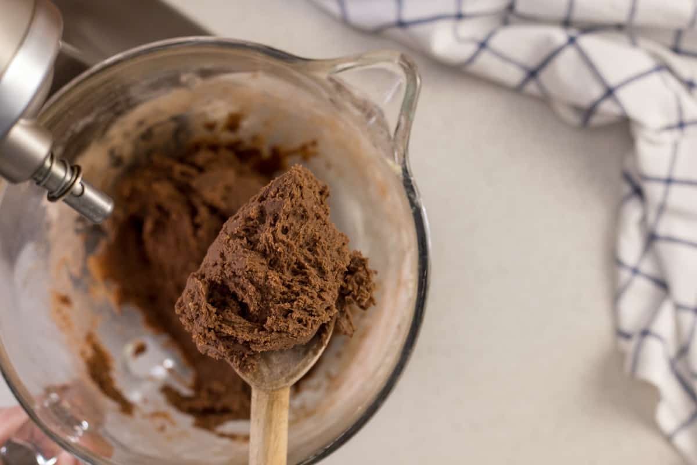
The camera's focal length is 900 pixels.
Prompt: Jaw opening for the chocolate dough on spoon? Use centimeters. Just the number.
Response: 8.2

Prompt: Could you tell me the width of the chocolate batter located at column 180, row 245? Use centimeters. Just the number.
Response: 14.6

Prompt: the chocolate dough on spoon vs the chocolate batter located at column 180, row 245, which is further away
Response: chocolate batter

